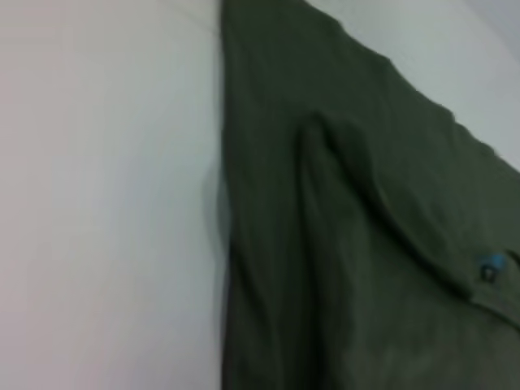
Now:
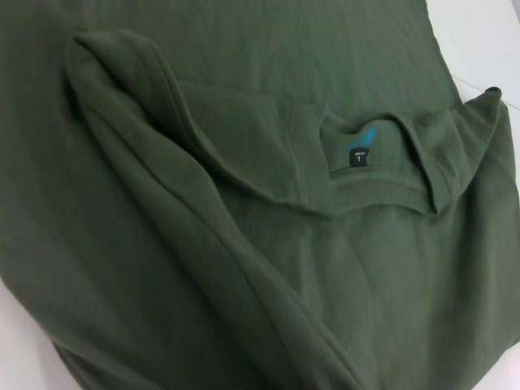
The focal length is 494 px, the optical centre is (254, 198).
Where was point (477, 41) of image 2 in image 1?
out of view
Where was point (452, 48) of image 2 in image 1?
out of view
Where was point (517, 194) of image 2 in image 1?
out of view
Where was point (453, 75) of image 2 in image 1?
out of view
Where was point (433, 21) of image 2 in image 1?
out of view
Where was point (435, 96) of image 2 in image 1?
out of view
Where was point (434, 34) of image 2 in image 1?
out of view
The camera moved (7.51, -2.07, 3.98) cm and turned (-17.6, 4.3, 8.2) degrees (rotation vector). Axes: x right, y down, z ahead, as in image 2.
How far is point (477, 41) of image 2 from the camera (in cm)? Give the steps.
In image 1: out of view, so can't triangulate
Depth by eye ≈ 65.5 cm
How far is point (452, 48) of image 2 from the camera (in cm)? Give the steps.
In image 1: out of view, so can't triangulate
Depth by eye ≈ 58.0 cm
